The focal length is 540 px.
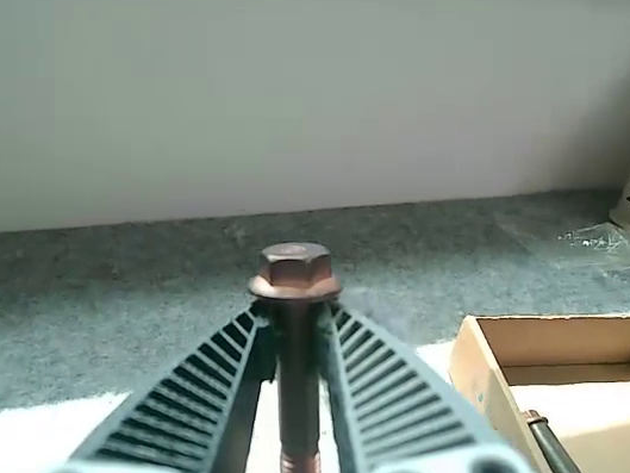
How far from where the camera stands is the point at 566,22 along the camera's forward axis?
18.94 inches

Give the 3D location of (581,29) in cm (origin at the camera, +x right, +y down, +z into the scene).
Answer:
(24.1, -18.7, 49.1)

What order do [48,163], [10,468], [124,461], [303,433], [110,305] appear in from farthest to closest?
[48,163]
[110,305]
[10,468]
[303,433]
[124,461]

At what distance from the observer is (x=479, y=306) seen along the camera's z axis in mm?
435

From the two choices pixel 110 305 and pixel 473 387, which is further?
pixel 110 305

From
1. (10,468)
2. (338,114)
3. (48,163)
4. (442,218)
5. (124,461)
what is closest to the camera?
(124,461)

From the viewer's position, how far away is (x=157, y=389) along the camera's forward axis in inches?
3.77

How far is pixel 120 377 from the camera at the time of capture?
13.19 inches

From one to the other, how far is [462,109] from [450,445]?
0.463 metres

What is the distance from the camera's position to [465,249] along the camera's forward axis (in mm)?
500

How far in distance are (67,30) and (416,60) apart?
0.274 meters

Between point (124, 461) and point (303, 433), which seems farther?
point (303, 433)

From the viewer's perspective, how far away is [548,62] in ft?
1.647

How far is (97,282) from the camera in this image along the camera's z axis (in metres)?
0.400

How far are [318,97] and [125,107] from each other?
15.6cm

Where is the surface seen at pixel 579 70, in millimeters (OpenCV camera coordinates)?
(252, -158, 518)

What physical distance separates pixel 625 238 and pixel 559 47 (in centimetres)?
19.8

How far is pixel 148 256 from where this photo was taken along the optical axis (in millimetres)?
433

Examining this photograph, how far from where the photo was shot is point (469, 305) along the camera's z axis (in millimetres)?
435

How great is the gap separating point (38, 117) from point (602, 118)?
53.1 cm

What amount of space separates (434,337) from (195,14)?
0.961ft

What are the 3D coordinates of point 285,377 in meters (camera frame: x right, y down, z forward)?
(-0.007, 0.031, 0.119)
